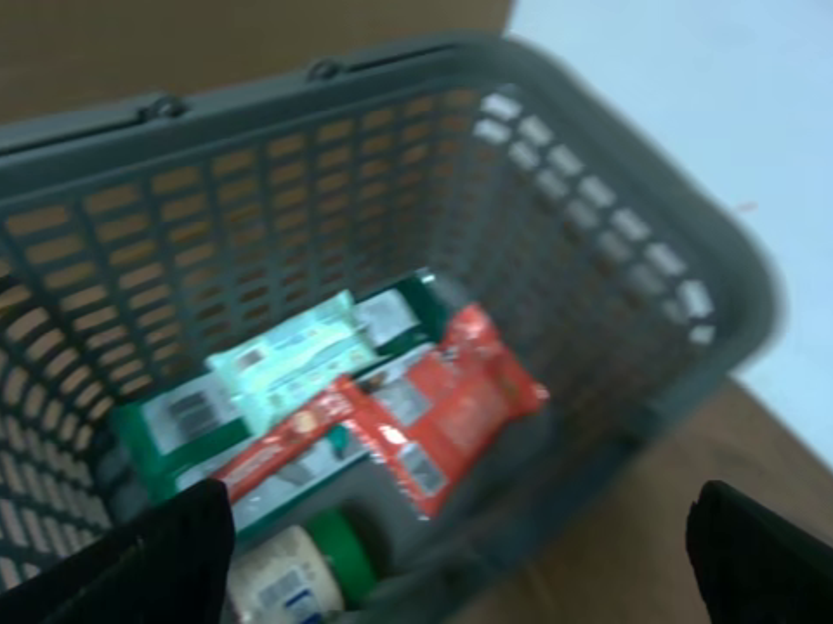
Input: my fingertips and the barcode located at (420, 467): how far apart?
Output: 37.2 cm.
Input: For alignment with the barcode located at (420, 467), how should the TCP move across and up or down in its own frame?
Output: Left: 2.9 cm / down: 24.0 cm.
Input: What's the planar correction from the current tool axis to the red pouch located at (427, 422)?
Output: Left: 2.4 cm / down: 21.7 cm.
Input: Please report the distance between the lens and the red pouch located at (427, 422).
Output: 47.1 cm.
